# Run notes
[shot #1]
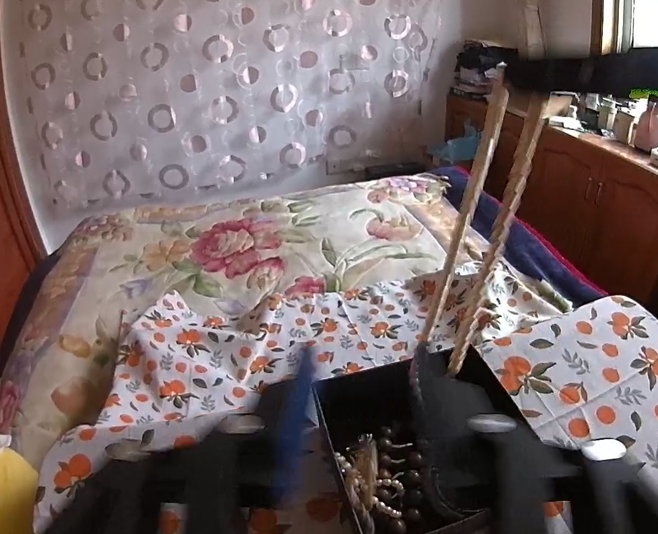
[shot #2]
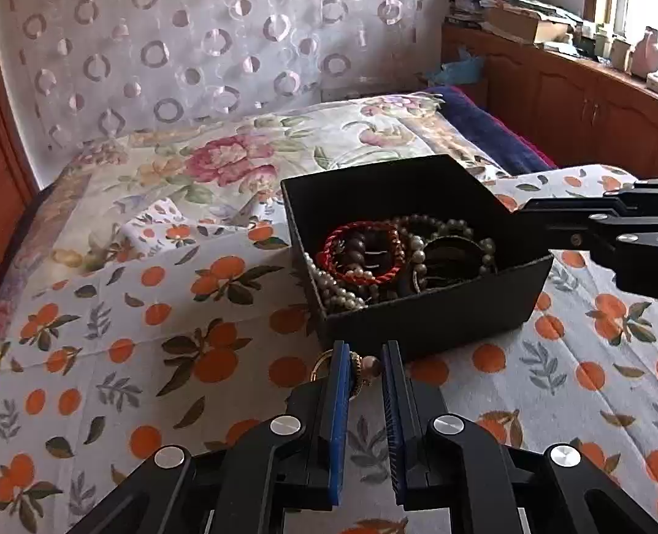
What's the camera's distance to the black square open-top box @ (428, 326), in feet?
About 0.6 feet

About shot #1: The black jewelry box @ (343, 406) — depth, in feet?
About 0.9 feet

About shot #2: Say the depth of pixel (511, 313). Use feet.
About 0.6 feet

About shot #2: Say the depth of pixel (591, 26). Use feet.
About 3.9 feet

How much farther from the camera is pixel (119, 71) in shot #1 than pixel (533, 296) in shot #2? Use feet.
4.2 feet

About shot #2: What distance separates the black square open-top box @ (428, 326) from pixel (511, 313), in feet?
About 0.2 feet

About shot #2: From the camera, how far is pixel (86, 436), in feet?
About 0.6 feet

